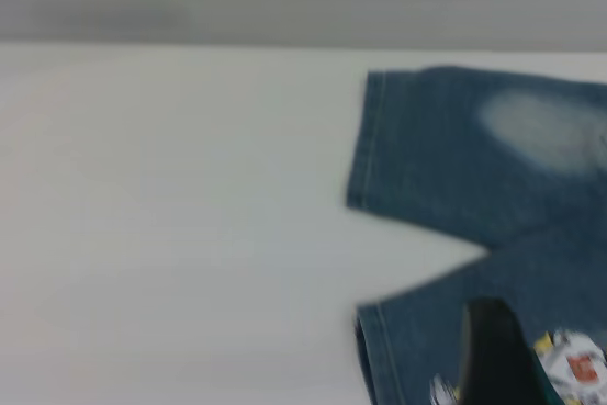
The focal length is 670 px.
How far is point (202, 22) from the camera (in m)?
0.78
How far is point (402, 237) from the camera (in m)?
0.60
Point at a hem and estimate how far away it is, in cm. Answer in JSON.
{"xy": [371, 337], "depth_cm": 52.8}
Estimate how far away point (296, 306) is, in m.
0.55
